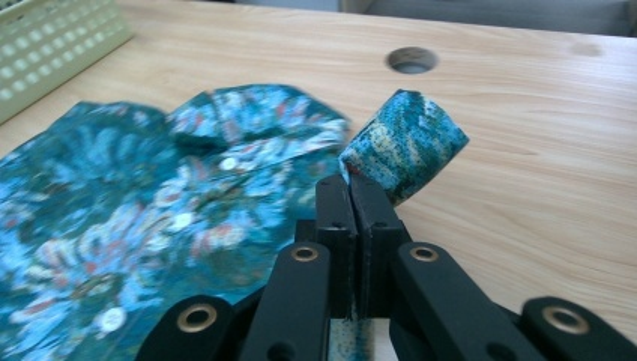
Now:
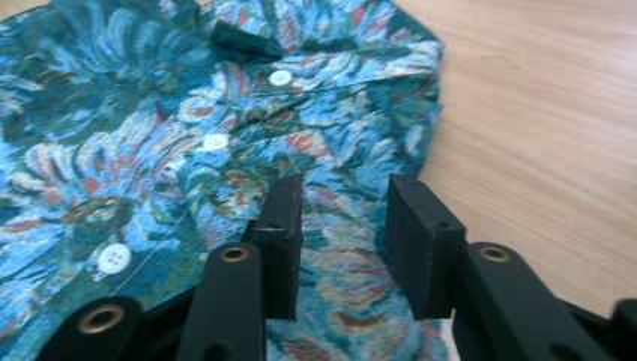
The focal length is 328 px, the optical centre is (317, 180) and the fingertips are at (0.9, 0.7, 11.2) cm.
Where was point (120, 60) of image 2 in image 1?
[107, 167]
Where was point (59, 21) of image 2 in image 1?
[58, 145]
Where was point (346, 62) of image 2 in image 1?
[276, 145]
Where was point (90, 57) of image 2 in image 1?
[84, 168]
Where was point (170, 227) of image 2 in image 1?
[154, 289]
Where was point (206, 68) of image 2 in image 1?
[173, 164]
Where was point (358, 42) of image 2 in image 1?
[283, 129]
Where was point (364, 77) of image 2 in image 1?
[289, 154]
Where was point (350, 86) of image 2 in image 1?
[281, 162]
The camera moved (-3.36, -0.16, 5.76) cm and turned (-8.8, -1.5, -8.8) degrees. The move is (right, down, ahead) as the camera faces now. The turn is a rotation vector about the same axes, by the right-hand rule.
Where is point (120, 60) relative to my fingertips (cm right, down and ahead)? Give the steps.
In image 1: (107, 167)
Lens distortion: small
Without the rotation = (107, 167) rotated by (8.8, 1.5, 8.8) degrees = (122, 85)
Shift in y = 85 - 60 = 25 px
Pixels from centre = 85 - 180 = -95 px
Depth = (focal length * move down - pixels from centre * move ahead) / shift = (328 * (-0.16) - (-95) * 5.76) / 25 = (-52.48 - (-547.2)) / 25 = 494.72 / 25 = 19.8 cm
Right of the camera = (x - centre x) * depth / focal length = (120 - 317) * 19.8 / 328 = -11.9 cm
Down from the camera = (y - centre y) * depth / focal length = (60 - 180) * 19.8 / 328 = -7.2 cm
From the fingertips = (right, down, depth) - fingertips = (-11.9, -7.2, 19.8) - (0.9, 0.7, 11.2) = (-12.8, -7.9, 8.6) cm
If I closed now, would that point be between the fingertips? no
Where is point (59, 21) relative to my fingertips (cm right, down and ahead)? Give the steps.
In image 1: (58, 145)
Lens distortion: small
Without the rotation = (58, 145) rotated by (8.8, 1.5, 8.8) degrees = (75, 54)
Shift in y = 54 - 21 = 33 px
Pixels from centre = 54 - 180 = -126 px
Depth = (focal length * move down - pixels from centre * move ahead) / shift = (328 * (-0.16) - (-126) * 5.76) / 33 = (-52.48 - (-725.76)) / 33 = 673.28 / 33 = 20.4 cm
Right of the camera ~ -16.3 cm
Down from the camera ~ -10.0 cm
From the fingertips = (right, down, depth) - fingertips = (-16.3, -10.0, 20.4) - (0.9, 0.7, 11.2) = (-17.2, -10.7, 9.2) cm
If I closed now, would that point be between the fingertips? no
